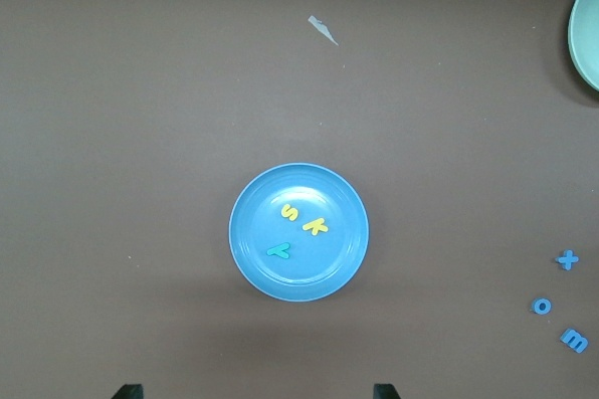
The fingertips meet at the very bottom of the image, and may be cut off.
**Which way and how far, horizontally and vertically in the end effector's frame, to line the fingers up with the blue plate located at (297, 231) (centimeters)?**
2.9 centimeters to the right / 4.7 centimeters up

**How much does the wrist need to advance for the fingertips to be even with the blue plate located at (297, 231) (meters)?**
approximately 0.410 meters

